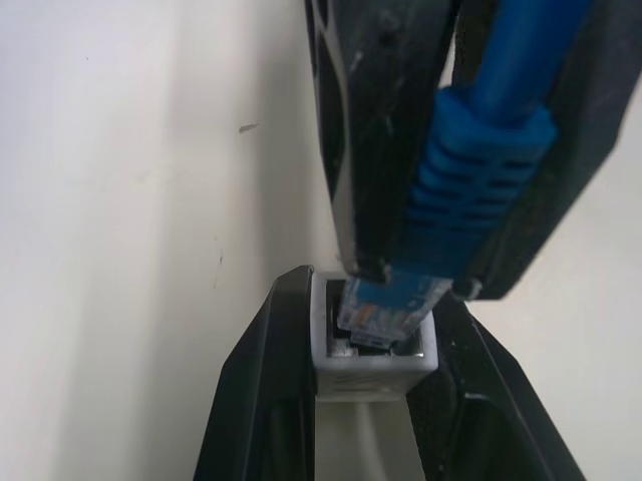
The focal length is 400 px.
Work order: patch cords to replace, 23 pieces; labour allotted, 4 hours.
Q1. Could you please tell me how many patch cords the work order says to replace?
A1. The work order says to replace 23 patch cords.

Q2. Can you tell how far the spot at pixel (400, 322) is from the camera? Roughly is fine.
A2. About 0.06 meters

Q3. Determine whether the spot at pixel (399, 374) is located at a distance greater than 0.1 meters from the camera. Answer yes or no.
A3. No

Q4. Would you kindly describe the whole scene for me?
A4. Dark gripper fingers at the top hold a blue cable by its plug, just at the opening of a small white block. Another pair of dark jaws holds the block from below. Behind them is a plain, pale surface with a few small dark marks.

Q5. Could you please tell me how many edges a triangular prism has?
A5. A triangular prism has nine edges.

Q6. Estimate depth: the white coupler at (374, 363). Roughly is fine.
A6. About 0.07 meters

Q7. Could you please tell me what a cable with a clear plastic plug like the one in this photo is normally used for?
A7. It is normally used to connect devices to a wired computer network.

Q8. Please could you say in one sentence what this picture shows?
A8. The picture shows a blue cable's clear plug being held at the opening of a small white block, with dark grippers holding both parts.

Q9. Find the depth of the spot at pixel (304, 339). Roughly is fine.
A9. About 0.07 meters

